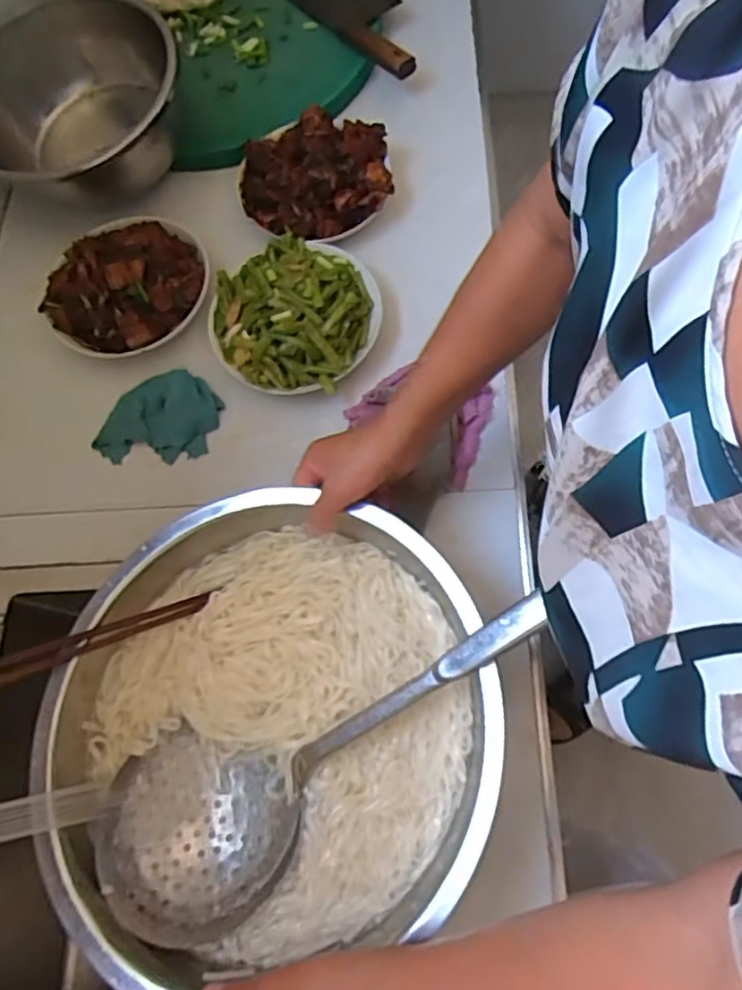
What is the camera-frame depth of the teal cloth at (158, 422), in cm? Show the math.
Opposite edges: (102, 426), (219, 425)
Physical size across the view: about 12.2 cm
Size in the image = sqrt((219 - 102)^2 + (426 - 425)^2) = 117 px
Focal length: about 660 px
Distance from the camera = focal length * physical size / size in the image = 660 * 12.2 / 117 = 68.8 cm
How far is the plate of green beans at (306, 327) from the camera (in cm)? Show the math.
Opposite edges: (208, 317), (383, 317)
Physical size across the view: about 18.3 cm
Size in the image = 383 - 208 = 175 px
Distance from the camera = focal length * physical size / size in the image = 660 * 18.3 / 175 = 69.0 cm
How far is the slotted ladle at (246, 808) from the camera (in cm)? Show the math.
Opposite edges: (171, 948), (536, 591)
Physical size across the view: about 37.5 cm
Size in the image = sqrt((536 - 171)^2 + (948 - 591)^2) = 511 px
Distance from the camera = focal length * physical size / size in the image = 660 * 37.5 / 511 = 48.4 cm
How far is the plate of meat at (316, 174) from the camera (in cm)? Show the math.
Opposite edges: (238, 184), (394, 184)
Physical size across the view: about 17.6 cm
Size in the image = 394 - 238 = 156 px
Distance from the camera = focal length * physical size / size in the image = 660 * 17.6 / 156 = 74.5 cm
